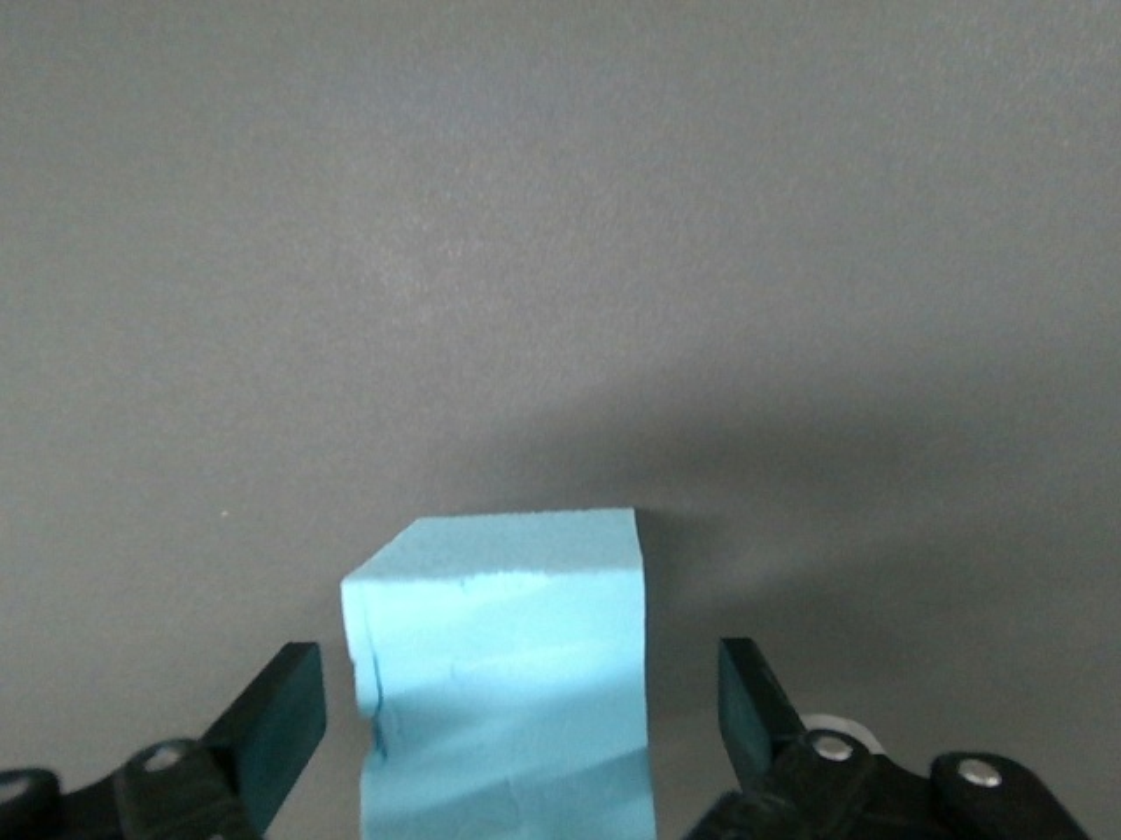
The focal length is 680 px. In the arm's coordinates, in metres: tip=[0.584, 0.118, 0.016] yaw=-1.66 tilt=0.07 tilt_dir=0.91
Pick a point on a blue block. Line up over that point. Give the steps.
Blue block: pixel (505, 676)
Where the gripper would land: (523, 683)
Gap right in the picture: about 0.002 m
Gap up in the picture: about 0.018 m
Picture right, in the arm's axes = (cos(yaw), sin(yaw)) = (cos(-1.66), sin(-1.66)) = (-0.089, -0.996)
Picture up, in the arm's axes = (-sin(yaw), cos(yaw)) = (0.996, -0.089)
Move = gap right * picture right + gap up * picture up = 0.002 * (-0.089, -0.996) + 0.018 * (0.996, -0.089) = (0.018, -0.004) m
New position = tip + move = (0.584, 0.118) + (0.018, -0.004) = (0.602, 0.114) m
Distance to move = sqrt(0.018^2 + (-0.004)^2) = 0.018 m
Lined up to begin with (within 0.02 m)? 0.018 < 0.02, so yes
